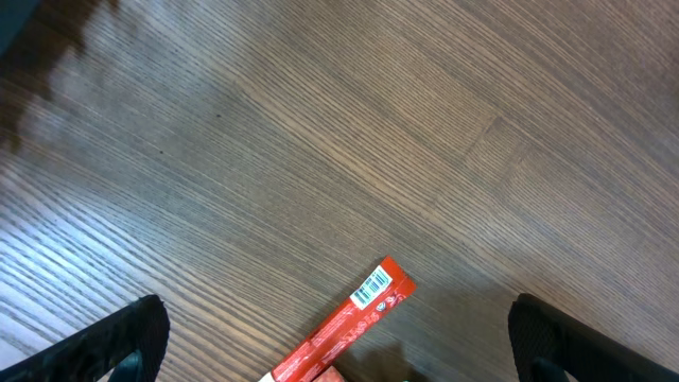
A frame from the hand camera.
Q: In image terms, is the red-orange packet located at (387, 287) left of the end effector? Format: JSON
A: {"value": false}
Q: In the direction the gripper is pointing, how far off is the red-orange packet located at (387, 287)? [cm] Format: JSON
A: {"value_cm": 12.9}
